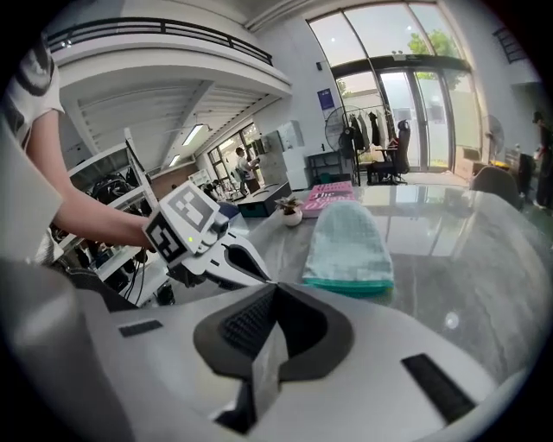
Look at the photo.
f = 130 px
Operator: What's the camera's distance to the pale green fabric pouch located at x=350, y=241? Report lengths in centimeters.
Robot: Roughly 20.5 cm.
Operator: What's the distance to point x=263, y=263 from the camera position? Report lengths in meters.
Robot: Roughly 0.211 m.
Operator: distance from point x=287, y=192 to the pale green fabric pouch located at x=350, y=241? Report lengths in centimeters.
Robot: Roughly 45.2 cm.
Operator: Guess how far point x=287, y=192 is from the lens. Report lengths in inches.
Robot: Roughly 24.4 in.
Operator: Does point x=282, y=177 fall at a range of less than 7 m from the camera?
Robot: Yes.
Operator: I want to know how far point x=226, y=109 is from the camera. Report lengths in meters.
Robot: Roughly 2.607 m.
